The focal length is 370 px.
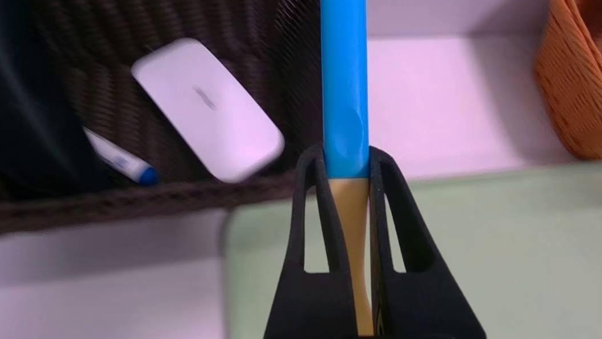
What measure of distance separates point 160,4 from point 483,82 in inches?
12.33

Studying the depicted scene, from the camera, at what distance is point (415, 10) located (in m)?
0.35

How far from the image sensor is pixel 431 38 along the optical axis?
1.269 feet

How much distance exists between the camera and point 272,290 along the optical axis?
0.28m

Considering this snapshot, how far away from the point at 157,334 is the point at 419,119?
0.928 feet

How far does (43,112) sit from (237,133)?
0.397 feet

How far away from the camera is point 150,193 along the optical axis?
0.644ft

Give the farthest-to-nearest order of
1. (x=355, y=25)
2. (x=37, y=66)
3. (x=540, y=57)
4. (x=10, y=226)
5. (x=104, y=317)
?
(x=540, y=57) → (x=104, y=317) → (x=37, y=66) → (x=10, y=226) → (x=355, y=25)

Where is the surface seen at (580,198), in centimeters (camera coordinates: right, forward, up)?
(25.4, 32.0, -2.7)

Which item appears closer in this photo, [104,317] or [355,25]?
[355,25]

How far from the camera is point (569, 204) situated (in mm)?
317

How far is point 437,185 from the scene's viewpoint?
31.2 centimetres

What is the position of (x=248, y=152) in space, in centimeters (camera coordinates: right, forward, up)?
(-3.8, 26.7, 1.3)

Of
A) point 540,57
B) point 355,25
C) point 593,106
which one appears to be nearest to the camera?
point 355,25

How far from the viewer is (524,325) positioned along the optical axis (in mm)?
277

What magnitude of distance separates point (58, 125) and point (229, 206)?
134mm

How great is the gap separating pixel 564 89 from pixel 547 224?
125 mm

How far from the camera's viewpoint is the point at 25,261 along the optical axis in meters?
0.27

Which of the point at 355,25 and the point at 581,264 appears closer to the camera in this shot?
the point at 355,25

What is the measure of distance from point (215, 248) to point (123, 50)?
189 mm

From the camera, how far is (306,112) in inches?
11.29

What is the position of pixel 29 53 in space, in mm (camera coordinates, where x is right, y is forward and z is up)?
(-169, 234, 73)

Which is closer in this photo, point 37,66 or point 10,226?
point 10,226
